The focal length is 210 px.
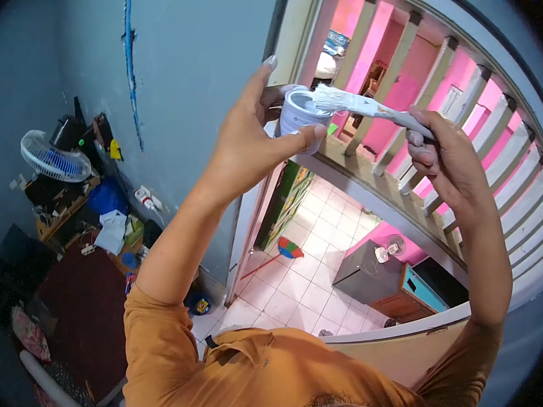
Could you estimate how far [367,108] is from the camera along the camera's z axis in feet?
0.594

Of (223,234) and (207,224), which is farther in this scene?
(223,234)

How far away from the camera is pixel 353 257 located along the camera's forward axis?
2.114m

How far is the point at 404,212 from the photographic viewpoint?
324 millimetres

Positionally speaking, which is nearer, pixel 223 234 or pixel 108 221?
pixel 223 234

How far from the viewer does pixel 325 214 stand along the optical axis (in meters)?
2.847

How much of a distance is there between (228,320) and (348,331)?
4.494 ft

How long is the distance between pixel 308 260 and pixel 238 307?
97.0 cm

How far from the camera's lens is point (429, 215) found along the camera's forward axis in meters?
0.334

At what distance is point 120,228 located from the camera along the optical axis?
4.039 feet

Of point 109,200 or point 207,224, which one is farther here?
point 109,200

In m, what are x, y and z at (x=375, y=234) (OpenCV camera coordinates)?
(1.111, 0.333, 2.015)

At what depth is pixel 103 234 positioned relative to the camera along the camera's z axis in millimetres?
1215

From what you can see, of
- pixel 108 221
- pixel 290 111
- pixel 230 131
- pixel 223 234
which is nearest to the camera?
pixel 230 131

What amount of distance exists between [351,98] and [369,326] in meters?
2.659

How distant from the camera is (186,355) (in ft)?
0.713

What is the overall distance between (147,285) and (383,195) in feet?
1.332

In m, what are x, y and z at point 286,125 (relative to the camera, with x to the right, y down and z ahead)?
(0.017, -0.084, 0.215)

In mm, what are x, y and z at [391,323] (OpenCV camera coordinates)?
(1513, 1468, 1947)

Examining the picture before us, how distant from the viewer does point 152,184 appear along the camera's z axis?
33.77 inches

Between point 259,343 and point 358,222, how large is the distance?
9.566ft

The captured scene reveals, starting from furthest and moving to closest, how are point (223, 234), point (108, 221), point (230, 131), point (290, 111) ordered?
point (108, 221), point (223, 234), point (290, 111), point (230, 131)

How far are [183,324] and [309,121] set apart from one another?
1.069ft
